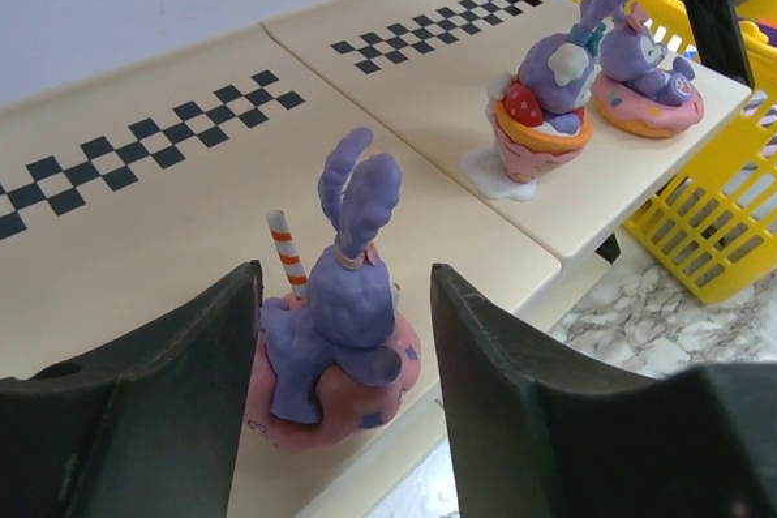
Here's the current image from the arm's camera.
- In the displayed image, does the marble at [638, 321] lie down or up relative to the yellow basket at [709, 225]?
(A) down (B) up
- A
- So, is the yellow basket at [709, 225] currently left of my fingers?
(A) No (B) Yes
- A
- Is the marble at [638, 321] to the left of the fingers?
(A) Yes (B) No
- B
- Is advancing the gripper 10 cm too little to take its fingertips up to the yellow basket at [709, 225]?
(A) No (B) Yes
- B
